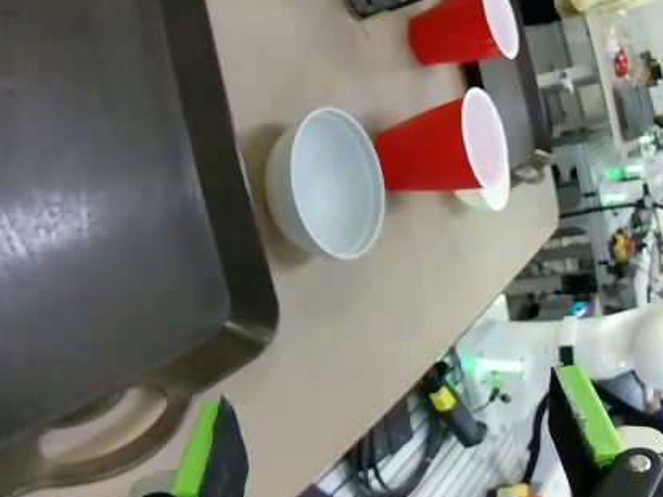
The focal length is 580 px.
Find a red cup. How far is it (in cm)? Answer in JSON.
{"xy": [473, 26], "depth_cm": 56.3}
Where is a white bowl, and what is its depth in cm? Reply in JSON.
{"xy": [324, 173], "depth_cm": 46.2}
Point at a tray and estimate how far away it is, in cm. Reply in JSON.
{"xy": [56, 258], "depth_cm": 28.3}
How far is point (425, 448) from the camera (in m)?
0.877
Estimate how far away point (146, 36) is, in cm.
35.5
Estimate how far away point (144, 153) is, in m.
0.345
